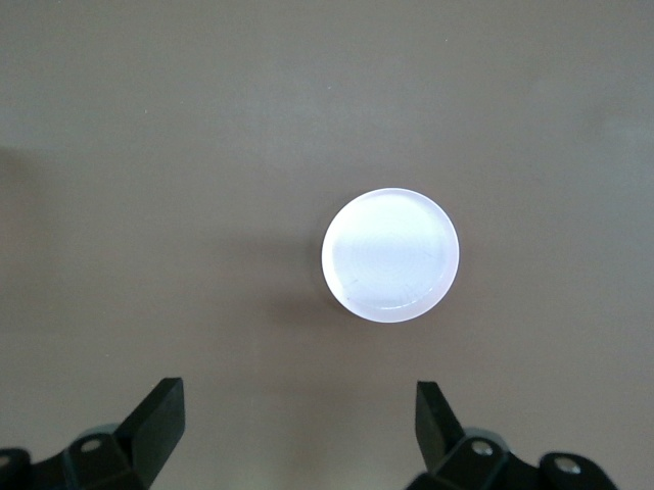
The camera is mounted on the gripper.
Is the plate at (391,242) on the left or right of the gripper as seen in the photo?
Pretty sure it's right.
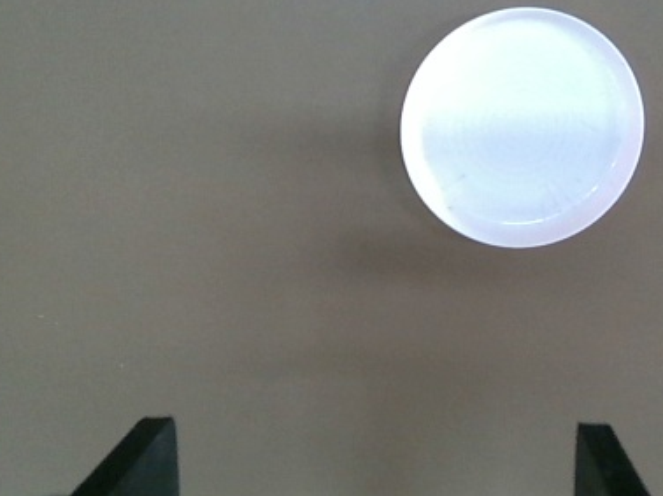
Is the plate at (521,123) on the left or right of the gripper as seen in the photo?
Pretty sure it's right.
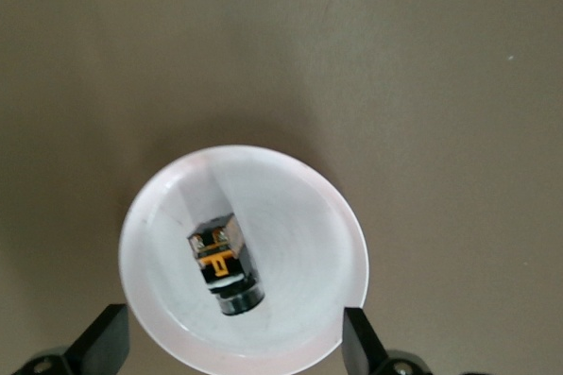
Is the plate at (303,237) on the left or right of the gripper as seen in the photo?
Pretty sure it's right.
